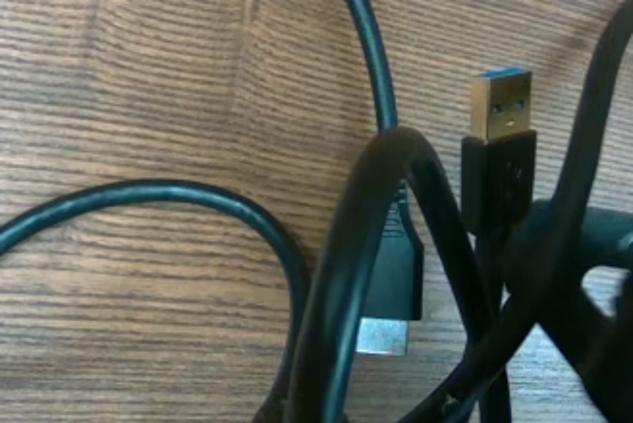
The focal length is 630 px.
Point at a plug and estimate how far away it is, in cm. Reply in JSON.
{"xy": [500, 147], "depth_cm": 11.9}
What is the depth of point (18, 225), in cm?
14.4
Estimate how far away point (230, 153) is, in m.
0.162
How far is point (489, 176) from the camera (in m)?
0.120
